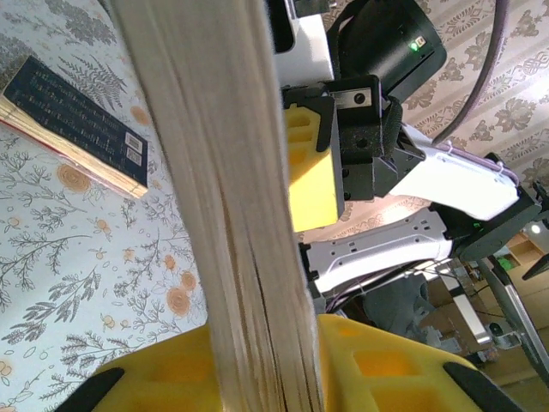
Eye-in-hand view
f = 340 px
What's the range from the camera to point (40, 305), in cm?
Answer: 30.2 cm.
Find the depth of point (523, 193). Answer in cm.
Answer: 39.6 cm.
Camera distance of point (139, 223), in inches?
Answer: 17.9 in.
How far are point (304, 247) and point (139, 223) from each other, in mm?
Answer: 237 mm.
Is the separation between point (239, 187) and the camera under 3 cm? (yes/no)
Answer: No.
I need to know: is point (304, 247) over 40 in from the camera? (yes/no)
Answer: No.
